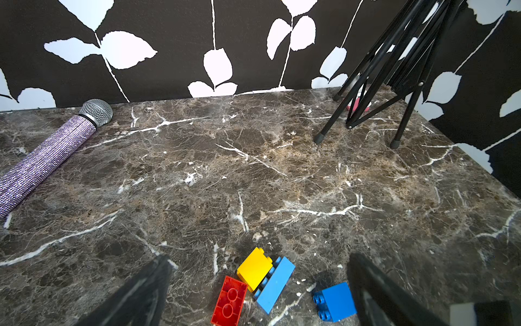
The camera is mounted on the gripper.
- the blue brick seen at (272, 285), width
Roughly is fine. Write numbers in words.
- three centimetres
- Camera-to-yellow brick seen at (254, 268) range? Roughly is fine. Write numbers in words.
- twenty-four centimetres
